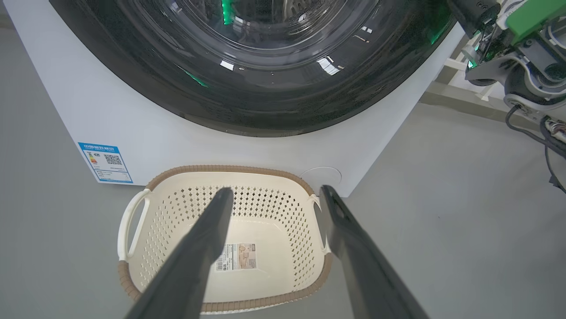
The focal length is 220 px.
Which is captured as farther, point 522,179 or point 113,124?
point 522,179

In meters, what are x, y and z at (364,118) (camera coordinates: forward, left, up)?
(0.375, -0.143, 0.064)

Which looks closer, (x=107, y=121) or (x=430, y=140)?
(x=107, y=121)

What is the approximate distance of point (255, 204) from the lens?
0.452m

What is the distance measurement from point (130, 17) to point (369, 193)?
613mm

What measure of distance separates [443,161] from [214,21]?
2.988 feet

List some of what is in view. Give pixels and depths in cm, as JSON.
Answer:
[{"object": "washing machine", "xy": [132, 133], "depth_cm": 35.1}]

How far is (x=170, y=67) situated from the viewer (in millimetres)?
264

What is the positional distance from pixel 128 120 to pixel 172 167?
11.8cm

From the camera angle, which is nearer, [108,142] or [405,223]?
[108,142]

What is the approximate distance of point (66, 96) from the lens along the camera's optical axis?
296 millimetres

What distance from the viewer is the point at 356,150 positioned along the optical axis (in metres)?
0.432

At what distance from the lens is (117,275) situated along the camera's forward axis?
0.345m

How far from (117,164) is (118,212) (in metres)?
0.099

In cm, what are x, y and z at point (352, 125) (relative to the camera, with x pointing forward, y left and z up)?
(38.3, -12.5, 5.4)

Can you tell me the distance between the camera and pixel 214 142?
380 millimetres

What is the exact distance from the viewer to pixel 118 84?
0.289 metres

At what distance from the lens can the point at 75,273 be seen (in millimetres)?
331
